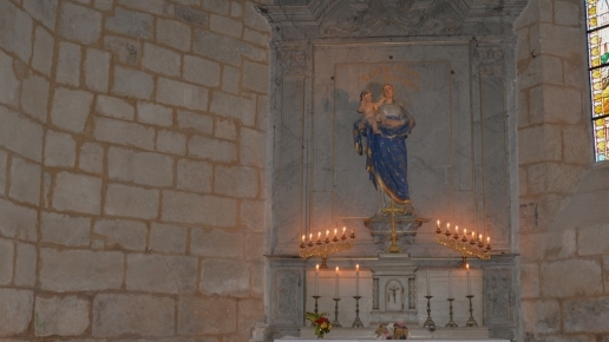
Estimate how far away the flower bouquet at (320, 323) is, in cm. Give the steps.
Edge pixels: (308, 311), (323, 338)
Physical size ≈ 28.8 cm
Apparent size = √((323 − 308)² + (338 − 311)²) = 31 px
Focal length ≈ 680 px
Distance from the camera = focal length × physical size ÷ apparent size = 680 × 28.8 ÷ 31 = 631.7 cm
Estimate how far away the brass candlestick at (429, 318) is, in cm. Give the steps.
Edge pixels: (430, 295), (430, 331)
Physical size ≈ 38.1 cm
Apparent size = 331 − 295 = 36 px
Distance from the camera = focal length × physical size ÷ apparent size = 680 × 38.1 ÷ 36 = 719.7 cm
